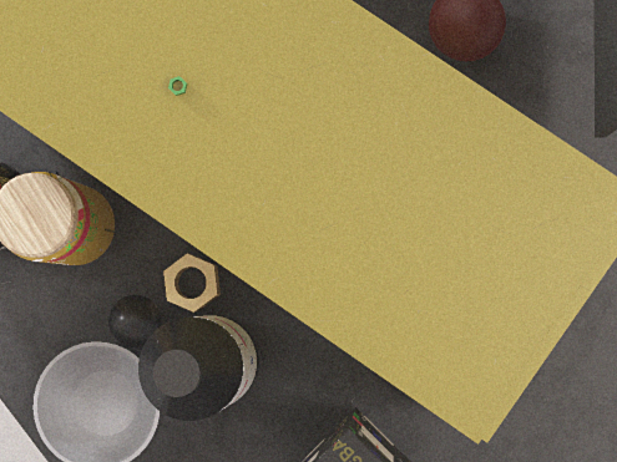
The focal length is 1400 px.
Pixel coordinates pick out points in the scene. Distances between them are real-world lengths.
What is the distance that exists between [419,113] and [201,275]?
1.067ft

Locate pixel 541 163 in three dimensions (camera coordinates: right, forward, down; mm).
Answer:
(131, 794, -38)

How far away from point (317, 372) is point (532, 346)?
11.89 inches

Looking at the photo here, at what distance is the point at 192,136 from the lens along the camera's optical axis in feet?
2.65

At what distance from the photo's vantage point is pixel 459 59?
1.04 metres

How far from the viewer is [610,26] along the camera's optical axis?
0.92 metres

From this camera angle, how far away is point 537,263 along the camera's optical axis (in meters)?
0.79

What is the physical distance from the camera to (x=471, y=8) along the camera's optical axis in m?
1.01

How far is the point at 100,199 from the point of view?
104.3 cm

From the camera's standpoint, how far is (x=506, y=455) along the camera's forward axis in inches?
41.42

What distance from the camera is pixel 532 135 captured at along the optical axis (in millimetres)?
795

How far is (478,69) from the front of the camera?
106.8cm

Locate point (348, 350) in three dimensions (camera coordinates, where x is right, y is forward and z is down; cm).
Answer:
(2.3, 79.5, 6.8)

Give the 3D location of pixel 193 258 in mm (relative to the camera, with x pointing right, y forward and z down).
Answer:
(-86, 1053, 21)

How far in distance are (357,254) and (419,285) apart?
39mm
